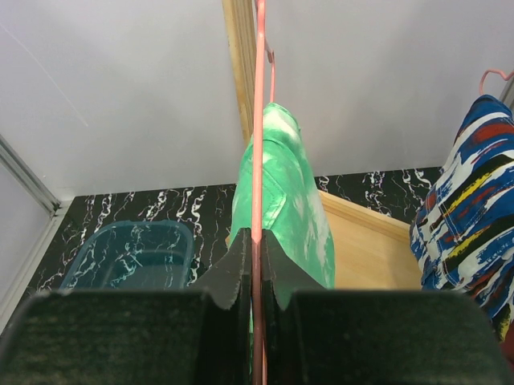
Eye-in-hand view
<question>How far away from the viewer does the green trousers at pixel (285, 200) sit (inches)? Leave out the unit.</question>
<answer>9.5</answer>
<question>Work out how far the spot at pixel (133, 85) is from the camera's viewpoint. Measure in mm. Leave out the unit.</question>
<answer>667</answer>
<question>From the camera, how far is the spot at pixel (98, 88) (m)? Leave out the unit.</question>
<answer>0.669</answer>
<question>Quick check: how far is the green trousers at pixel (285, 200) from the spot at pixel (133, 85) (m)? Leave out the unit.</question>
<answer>0.568</answer>
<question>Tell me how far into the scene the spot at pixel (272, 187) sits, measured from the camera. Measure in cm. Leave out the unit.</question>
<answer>24.5</answer>
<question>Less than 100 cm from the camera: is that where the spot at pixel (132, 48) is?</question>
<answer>Yes.</answer>
